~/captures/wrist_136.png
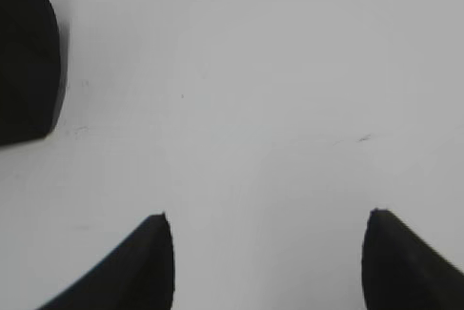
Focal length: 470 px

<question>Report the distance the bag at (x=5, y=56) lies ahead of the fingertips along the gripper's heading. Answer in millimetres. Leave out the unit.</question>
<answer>266</answer>
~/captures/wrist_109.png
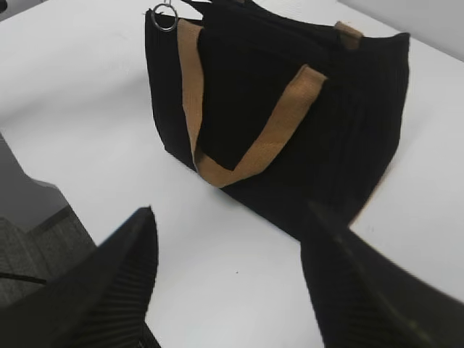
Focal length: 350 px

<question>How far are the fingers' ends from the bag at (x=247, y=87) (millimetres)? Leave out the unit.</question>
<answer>228</answer>
